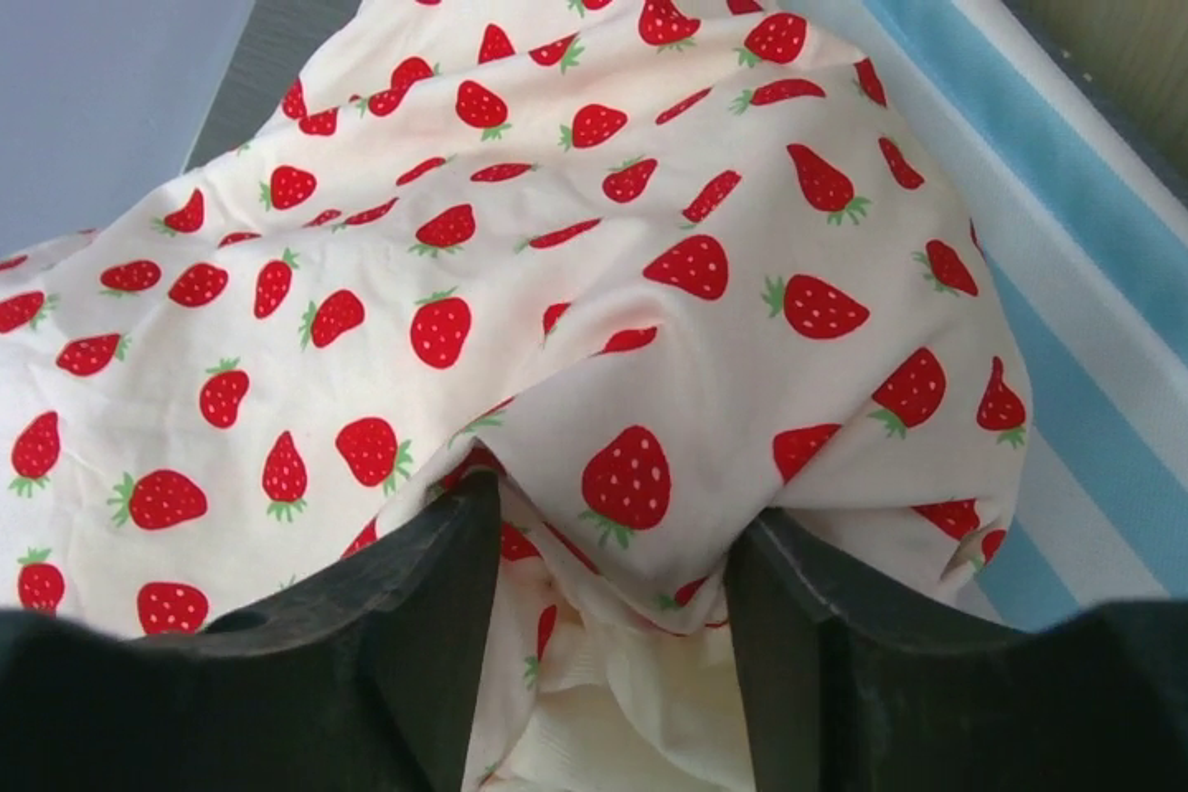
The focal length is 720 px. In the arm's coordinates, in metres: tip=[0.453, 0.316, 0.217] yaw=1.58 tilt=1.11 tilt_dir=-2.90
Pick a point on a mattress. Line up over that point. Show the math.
Mattress: pixel (1177, 474)
Where the gripper would land: (607, 491)
Error right in the image ≈ 0.124 m
Error up in the image ≈ 0.008 m
Image right, in the arm's axes = (cos(yaw), sin(yaw)) = (cos(1.58), sin(1.58)) = (-0.009, 1.000)
Image up, in the arm's axes = (-sin(yaw), cos(yaw)) = (-1.000, -0.009)
Move = error right · image right + error up · image up = 0.124 · (-0.009, 1.000) + 0.008 · (-1.000, -0.009) = (-0.009, 0.124) m
Goal = tip + move = (0.453, 0.316) + (-0.009, 0.124) = (0.444, 0.440) m
Length of the move = √((-0.009)² + 0.124²) = 0.124 m
Lined up to begin with (within 0.02 m)? 0.124 ≥ 0.02, so no
